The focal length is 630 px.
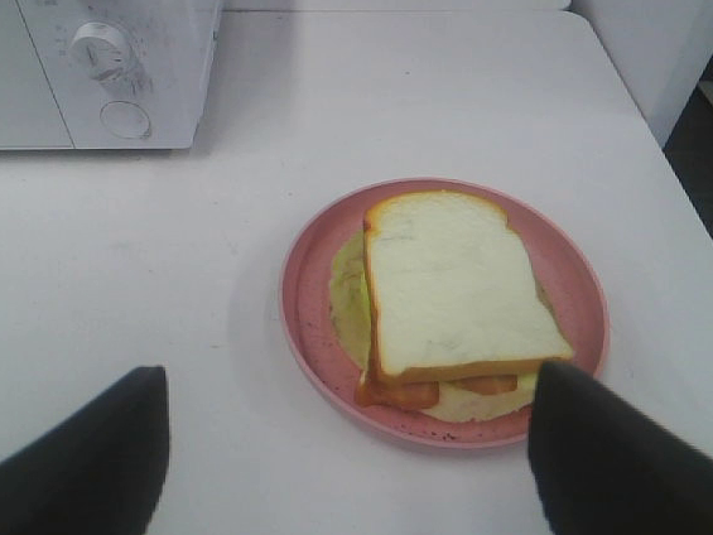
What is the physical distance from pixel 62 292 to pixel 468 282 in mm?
275

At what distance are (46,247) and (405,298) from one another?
0.888 ft

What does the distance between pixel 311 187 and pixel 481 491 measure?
262mm

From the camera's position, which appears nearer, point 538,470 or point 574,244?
point 538,470

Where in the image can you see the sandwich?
(458,300)

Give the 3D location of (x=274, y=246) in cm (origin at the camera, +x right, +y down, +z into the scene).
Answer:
(-6.1, -1.5, 46.5)

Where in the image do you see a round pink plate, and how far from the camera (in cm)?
[314,333], 41.1 cm

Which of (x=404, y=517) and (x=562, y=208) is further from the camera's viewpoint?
(x=562, y=208)

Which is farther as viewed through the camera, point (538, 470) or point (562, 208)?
point (562, 208)

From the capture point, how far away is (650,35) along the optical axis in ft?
1.855

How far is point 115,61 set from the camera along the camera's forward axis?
0.424 metres

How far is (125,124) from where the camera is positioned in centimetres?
48.4

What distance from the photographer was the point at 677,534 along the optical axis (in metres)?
0.076

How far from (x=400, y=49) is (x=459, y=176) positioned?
18.9 cm

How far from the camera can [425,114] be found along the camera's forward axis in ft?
1.871

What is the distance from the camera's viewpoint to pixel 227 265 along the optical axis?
45.3cm

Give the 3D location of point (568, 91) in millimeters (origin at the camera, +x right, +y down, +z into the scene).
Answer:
(201, -167, 598)

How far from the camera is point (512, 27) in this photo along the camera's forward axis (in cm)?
66.7

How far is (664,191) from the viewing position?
517mm
